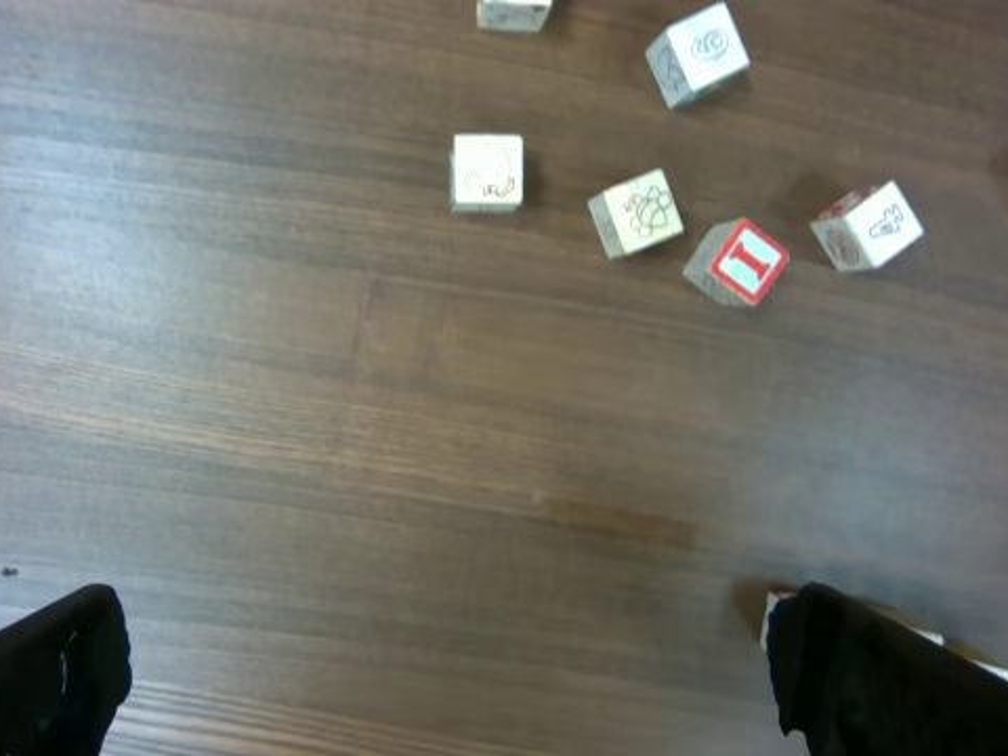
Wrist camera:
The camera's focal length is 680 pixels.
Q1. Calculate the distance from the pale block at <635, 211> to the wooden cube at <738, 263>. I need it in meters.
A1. ~0.055 meters

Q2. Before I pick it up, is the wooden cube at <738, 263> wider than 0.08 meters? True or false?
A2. False.

